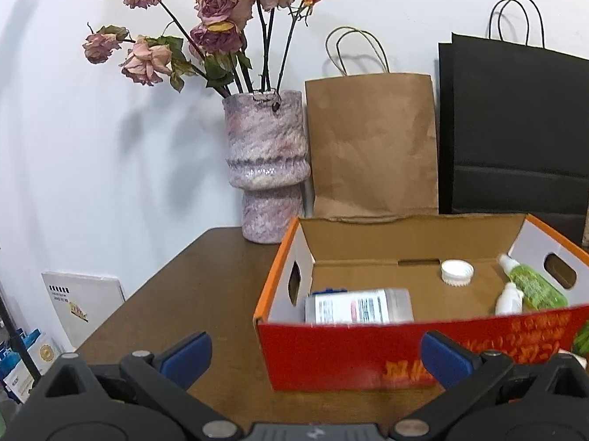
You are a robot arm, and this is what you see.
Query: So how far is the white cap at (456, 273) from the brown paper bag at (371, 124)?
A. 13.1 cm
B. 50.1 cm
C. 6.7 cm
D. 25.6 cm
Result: D
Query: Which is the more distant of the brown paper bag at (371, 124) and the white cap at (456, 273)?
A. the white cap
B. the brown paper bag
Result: B
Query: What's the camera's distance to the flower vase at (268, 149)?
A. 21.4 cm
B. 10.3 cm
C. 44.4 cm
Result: C
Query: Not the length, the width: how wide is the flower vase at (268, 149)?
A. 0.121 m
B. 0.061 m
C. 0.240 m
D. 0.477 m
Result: A
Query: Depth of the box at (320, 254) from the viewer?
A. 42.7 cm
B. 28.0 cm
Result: A
